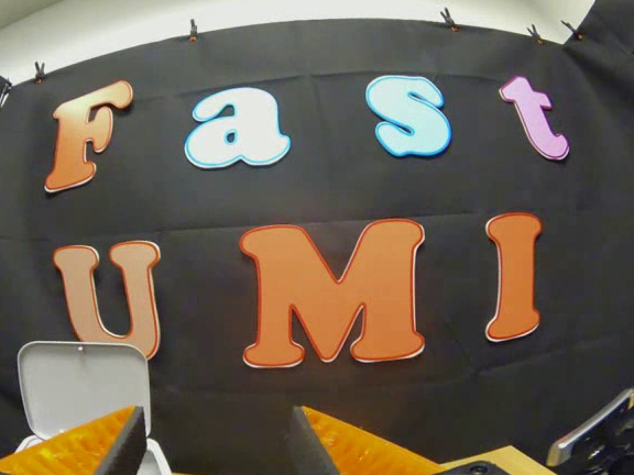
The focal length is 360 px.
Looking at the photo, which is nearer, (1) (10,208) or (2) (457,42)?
(1) (10,208)

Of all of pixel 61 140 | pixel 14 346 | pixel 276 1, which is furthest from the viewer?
pixel 276 1

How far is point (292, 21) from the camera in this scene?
0.867 metres

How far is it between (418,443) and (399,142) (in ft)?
2.565

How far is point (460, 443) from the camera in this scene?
2.234 feet

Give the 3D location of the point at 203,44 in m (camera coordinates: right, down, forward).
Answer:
(-0.291, -0.652, 0.854)

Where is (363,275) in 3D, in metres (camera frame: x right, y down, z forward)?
(0.097, 0.085, 0.707)

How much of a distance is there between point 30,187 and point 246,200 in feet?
2.173

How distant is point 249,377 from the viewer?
2.277 ft

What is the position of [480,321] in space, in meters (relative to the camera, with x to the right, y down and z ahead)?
(0.375, 0.202, 0.706)

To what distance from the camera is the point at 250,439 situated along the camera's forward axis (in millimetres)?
682

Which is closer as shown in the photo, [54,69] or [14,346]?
[14,346]

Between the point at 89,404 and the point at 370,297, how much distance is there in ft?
1.836

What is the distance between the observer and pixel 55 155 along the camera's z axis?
780mm

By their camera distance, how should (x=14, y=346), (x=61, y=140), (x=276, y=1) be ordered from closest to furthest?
(x=14, y=346), (x=61, y=140), (x=276, y=1)

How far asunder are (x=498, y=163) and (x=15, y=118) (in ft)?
4.679

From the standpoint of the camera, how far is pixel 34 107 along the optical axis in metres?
0.809

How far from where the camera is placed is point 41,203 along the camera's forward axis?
74.8cm

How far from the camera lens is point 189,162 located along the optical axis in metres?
0.773

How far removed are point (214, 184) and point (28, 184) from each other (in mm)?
595

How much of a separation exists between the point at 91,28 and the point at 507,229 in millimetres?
1723

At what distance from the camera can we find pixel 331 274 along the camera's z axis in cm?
70.9
